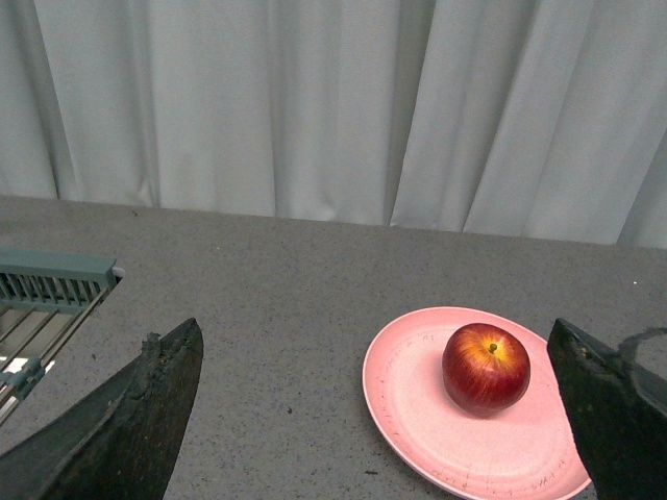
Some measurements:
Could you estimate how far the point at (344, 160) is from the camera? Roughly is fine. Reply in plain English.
From where the picture was taken, the point at (344, 160) is about 0.67 metres away.
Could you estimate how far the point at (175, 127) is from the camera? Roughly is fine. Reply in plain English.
From where the picture was taken, the point at (175, 127) is about 0.67 metres away.
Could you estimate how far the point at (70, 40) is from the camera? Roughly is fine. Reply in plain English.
From where the picture was taken, the point at (70, 40) is about 0.60 metres away.
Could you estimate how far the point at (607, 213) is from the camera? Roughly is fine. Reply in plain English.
From where the picture was taken, the point at (607, 213) is about 0.68 metres away.
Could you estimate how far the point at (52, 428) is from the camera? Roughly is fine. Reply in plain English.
From where the picture was taken, the point at (52, 428) is about 0.07 metres away.
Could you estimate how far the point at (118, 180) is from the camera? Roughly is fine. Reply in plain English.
From where the picture was taken, the point at (118, 180) is about 0.74 metres away.
